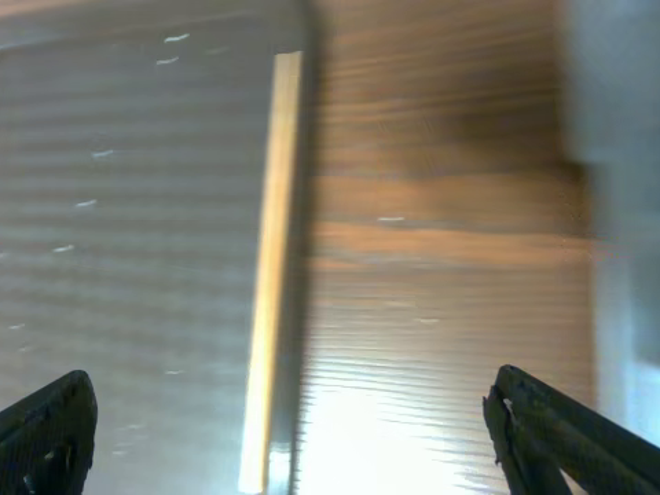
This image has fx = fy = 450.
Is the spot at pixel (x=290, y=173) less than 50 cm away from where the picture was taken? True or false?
True
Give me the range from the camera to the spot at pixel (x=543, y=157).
21.7 cm
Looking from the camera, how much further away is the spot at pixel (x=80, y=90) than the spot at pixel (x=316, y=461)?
4.9 cm
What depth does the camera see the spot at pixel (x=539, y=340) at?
21.4 cm
